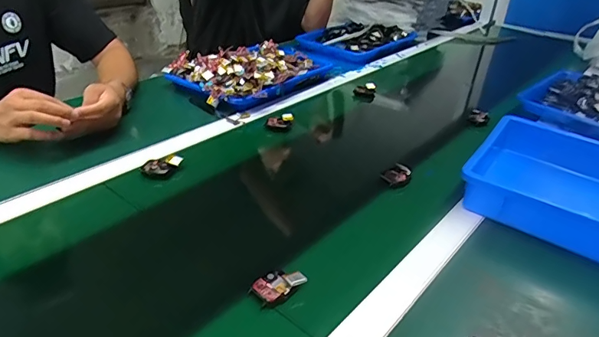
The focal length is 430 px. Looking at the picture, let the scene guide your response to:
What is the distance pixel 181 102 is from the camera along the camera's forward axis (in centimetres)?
86.3

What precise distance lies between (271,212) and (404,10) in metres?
0.75

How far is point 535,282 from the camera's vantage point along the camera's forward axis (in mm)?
516

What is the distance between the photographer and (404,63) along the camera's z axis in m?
1.48

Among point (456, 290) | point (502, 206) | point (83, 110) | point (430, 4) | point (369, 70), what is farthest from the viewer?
point (430, 4)

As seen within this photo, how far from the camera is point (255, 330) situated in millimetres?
431

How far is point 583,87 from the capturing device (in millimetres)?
955

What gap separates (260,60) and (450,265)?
0.64 m

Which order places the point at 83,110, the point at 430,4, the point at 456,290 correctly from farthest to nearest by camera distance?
1. the point at 430,4
2. the point at 83,110
3. the point at 456,290

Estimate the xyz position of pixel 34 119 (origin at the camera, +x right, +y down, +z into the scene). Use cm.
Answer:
(-38.2, -7.0, 61.9)

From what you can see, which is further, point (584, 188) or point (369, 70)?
point (369, 70)

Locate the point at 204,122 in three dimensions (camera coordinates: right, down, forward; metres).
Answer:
(-0.179, -0.087, 0.806)

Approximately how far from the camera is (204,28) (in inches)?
48.45

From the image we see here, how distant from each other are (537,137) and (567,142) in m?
0.04

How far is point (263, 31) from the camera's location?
1.26 metres

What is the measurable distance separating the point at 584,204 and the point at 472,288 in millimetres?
366

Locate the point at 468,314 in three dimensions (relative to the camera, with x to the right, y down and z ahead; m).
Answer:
(0.174, 0.150, 0.442)

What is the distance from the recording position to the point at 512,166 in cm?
74.7

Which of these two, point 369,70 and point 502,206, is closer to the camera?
point 502,206

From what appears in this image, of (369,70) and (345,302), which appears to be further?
(369,70)

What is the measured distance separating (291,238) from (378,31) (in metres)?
0.66

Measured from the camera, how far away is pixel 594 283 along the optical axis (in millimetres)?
515

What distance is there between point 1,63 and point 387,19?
41.97 inches
